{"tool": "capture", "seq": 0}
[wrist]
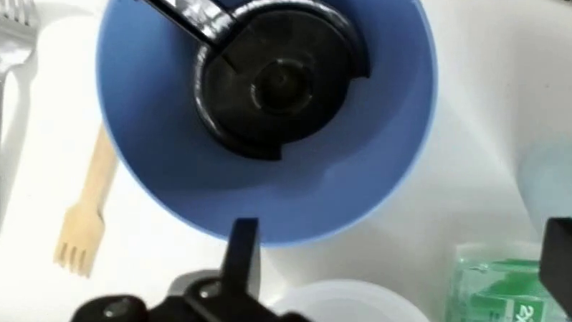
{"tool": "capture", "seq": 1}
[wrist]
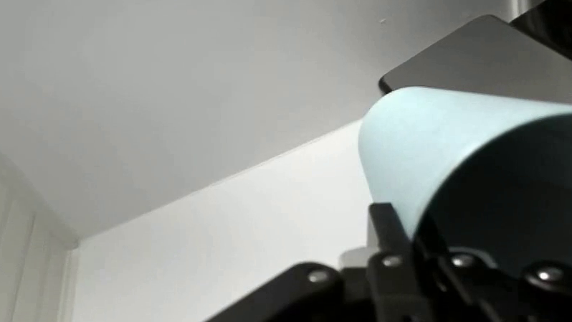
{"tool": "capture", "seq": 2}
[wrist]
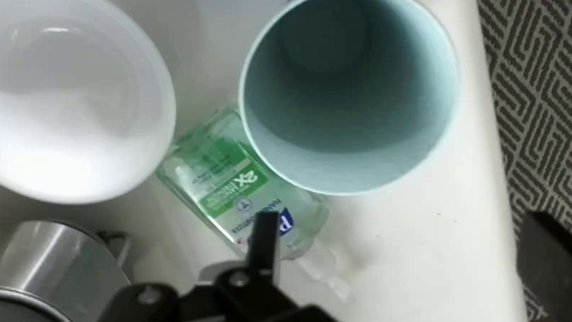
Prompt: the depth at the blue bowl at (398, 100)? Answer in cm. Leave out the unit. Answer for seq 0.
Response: 28.7

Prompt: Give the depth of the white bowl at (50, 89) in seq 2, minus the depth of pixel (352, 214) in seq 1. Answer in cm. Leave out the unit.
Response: -43.7

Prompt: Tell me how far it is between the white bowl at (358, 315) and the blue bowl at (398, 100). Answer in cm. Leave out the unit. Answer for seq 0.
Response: 15.0

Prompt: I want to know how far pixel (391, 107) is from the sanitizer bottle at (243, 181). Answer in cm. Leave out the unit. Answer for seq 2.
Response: 11.0

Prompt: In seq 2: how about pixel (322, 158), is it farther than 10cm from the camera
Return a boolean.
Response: true

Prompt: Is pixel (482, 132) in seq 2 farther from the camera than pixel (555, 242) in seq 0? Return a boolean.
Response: true

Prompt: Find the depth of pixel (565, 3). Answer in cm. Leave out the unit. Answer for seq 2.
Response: 122.4

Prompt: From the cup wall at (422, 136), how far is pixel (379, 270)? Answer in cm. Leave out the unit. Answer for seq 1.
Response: 6.2

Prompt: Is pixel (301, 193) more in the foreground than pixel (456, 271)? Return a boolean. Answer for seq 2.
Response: true

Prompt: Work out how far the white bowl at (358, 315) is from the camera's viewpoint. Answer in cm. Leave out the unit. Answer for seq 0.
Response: 34.7

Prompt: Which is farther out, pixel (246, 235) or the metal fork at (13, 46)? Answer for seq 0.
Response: metal fork at (13, 46)

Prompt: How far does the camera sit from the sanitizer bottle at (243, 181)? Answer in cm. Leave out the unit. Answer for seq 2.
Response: 32.8

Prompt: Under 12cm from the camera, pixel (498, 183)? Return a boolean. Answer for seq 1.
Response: false

